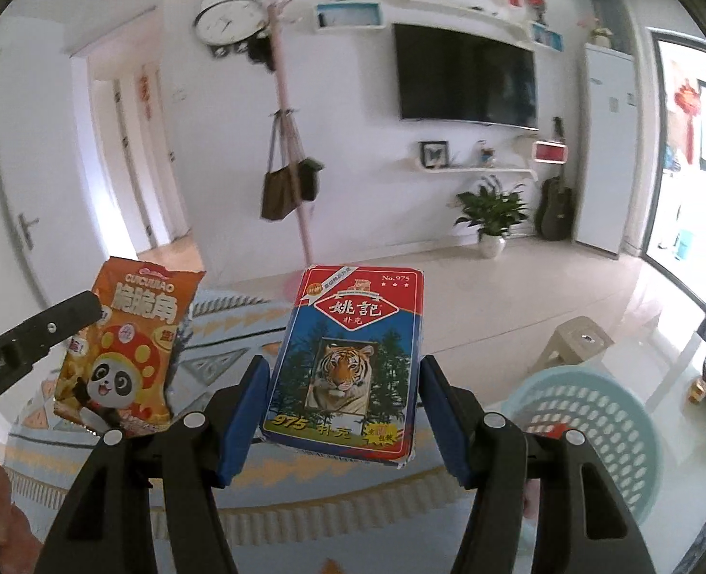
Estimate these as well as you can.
* **range to the small stool located at <577, 339>:** 3 feet
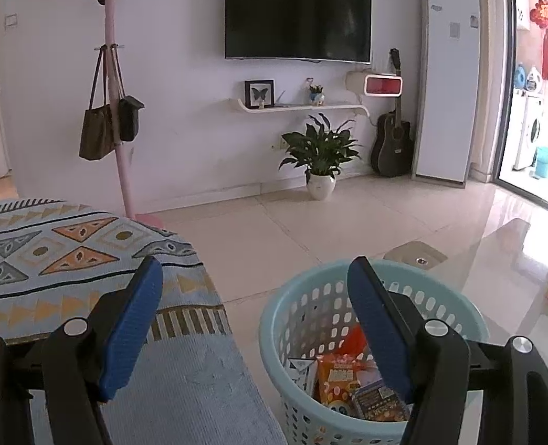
* **range to the surface at <376, 158>:** 8 feet
